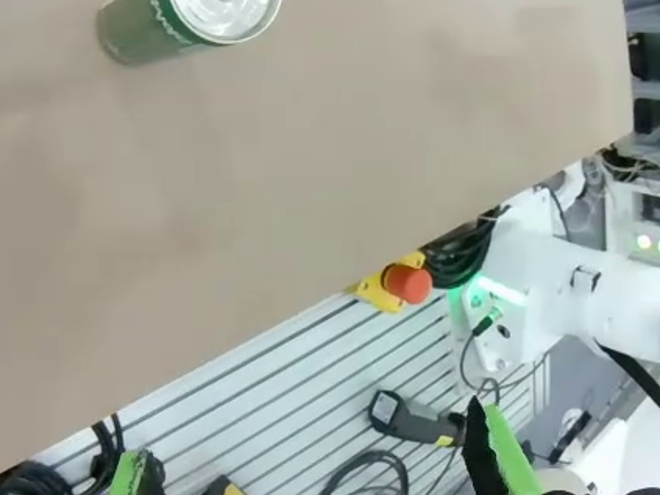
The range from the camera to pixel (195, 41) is 0.218 metres.
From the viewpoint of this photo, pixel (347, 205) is 0.436 metres away.
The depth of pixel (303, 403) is 0.634 metres.
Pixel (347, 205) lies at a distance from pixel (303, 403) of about 0.292 metres.
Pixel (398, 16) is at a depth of 0.428 metres.
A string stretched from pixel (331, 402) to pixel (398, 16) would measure 0.439 metres.
